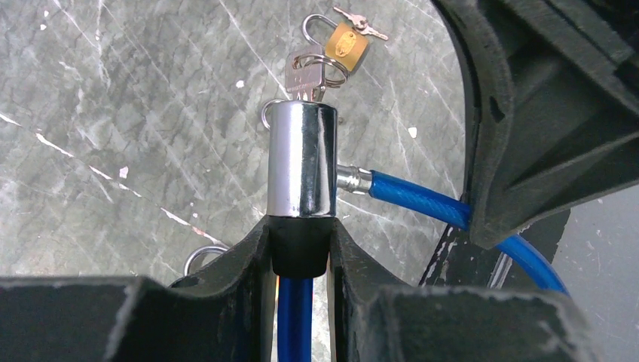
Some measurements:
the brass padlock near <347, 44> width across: 3.3 cm
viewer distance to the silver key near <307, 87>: 11.7 cm
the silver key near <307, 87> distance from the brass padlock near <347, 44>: 18.9 cm
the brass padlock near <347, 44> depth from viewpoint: 28.3 cm
